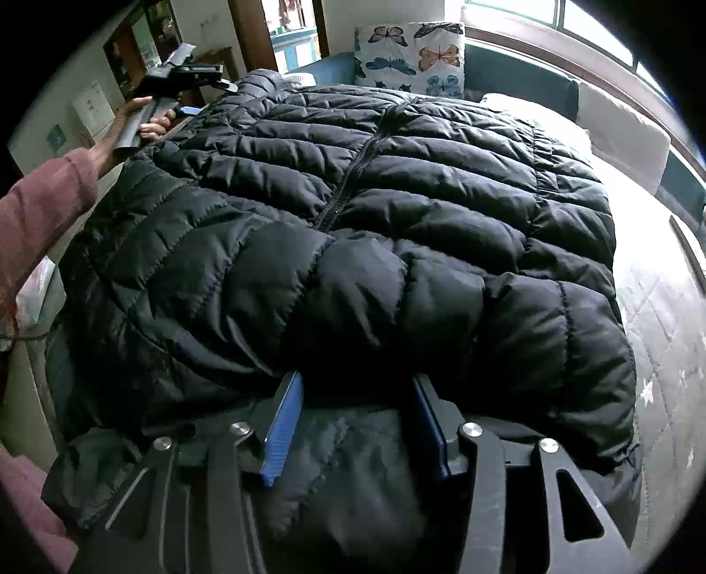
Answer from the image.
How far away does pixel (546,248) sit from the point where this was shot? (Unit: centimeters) Estimated at 14 centimeters.
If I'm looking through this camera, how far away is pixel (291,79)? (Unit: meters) 0.83 meters or so.
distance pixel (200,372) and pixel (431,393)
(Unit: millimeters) Around 102 millimeters.
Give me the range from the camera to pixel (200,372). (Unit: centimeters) 11 centimeters, roughly.
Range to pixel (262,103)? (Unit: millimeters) 262 millimeters from the camera.
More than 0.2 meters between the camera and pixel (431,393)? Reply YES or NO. NO
